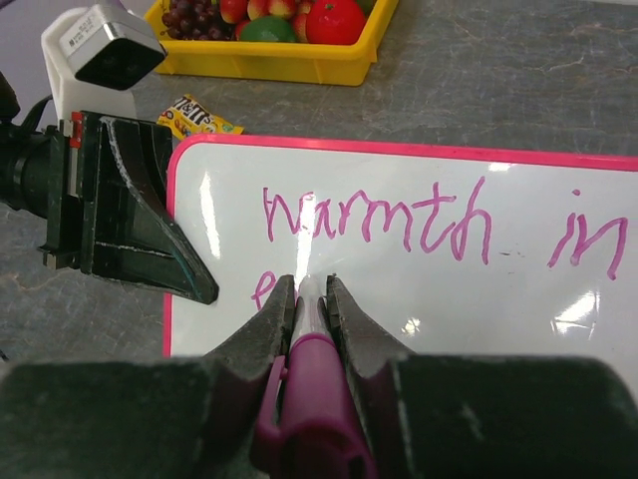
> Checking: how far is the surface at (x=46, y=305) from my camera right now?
434 millimetres, roughly.
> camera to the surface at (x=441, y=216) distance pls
190 millimetres, roughly.
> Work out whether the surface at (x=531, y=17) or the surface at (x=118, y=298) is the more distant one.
I think the surface at (x=531, y=17).
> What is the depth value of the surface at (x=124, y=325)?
Roughly 398 millimetres from the viewpoint.
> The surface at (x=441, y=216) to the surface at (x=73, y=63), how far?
216 millimetres
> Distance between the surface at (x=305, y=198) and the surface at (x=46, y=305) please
approx 382 millimetres
